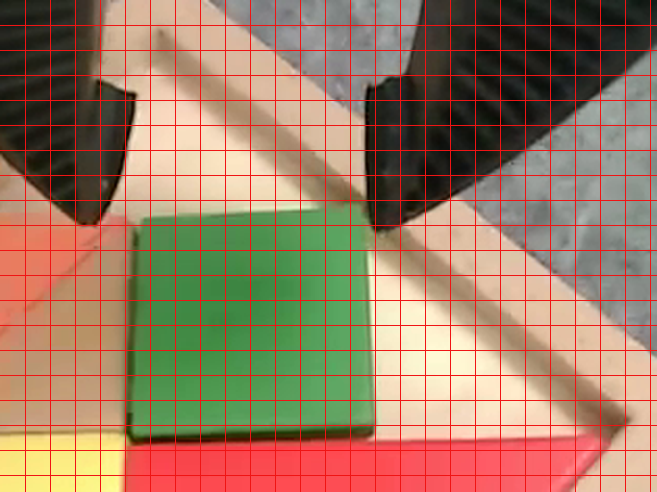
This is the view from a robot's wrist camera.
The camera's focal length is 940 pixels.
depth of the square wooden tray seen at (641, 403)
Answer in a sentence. The depth at the square wooden tray seen at (641, 403) is 13.6 cm.
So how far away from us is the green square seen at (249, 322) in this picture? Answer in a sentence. The green square seen at (249, 322) appears at a camera distance of 14.1 cm.
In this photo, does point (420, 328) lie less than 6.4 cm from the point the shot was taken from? Nope.
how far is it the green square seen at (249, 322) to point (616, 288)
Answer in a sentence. A straight line from the green square seen at (249, 322) to point (616, 288) would be 5.9 cm long.
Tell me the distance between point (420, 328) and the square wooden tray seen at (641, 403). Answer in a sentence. In the real scene, point (420, 328) and the square wooden tray seen at (641, 403) are separated by 3.4 cm, point to point.
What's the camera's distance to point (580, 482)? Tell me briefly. The camera sees point (580, 482) at a depth of 13.1 cm.
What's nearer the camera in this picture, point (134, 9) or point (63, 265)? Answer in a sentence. Looking at point (134, 9) and point (63, 265), what sits nearer the lens is point (63, 265).
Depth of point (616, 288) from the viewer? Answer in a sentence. From where the picture was taken, point (616, 288) is about 15.3 cm away.
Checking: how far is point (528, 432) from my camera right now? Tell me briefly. The camera's distance to point (528, 432) comes out to 14.1 cm.
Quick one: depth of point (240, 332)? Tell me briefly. Point (240, 332) sits 14.1 cm from the camera.
